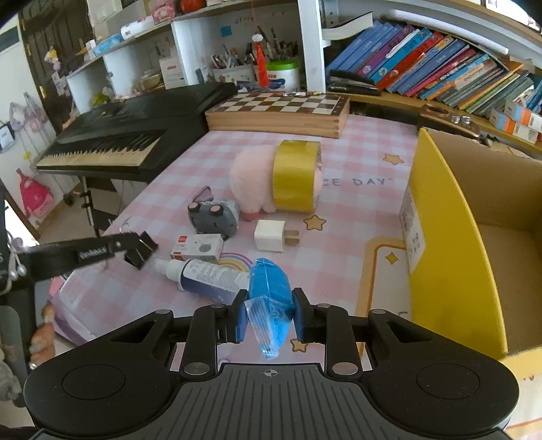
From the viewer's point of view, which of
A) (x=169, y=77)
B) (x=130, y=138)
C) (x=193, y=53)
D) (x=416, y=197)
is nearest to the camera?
(x=416, y=197)

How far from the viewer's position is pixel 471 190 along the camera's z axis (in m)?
0.223

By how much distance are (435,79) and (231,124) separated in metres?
0.495

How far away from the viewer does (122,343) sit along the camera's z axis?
60 mm

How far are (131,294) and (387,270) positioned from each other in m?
0.276

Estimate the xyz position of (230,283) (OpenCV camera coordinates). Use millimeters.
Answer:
(-36, 42, 209)

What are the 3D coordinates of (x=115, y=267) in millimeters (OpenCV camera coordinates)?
(-201, 43, 278)

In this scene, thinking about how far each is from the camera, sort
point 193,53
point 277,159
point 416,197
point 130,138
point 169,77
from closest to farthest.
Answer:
point 416,197 < point 277,159 < point 130,138 < point 193,53 < point 169,77

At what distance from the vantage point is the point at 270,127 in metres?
0.457

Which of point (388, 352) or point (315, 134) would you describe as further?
point (315, 134)

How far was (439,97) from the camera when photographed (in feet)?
1.487

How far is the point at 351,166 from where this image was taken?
0.362 m

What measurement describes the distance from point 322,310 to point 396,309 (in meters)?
0.151

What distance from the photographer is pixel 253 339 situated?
8.05 inches

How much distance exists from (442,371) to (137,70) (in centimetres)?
123.3

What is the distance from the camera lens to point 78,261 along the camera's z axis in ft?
0.492

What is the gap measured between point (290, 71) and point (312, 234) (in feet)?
1.649

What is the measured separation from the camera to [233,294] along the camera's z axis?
0.207 meters

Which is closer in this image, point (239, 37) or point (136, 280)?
point (136, 280)

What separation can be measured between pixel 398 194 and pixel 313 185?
14.2cm

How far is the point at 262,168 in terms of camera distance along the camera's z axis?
0.261m

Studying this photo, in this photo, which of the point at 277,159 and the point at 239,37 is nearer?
the point at 277,159

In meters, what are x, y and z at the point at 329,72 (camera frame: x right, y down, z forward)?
(0.135, -0.383, 0.499)
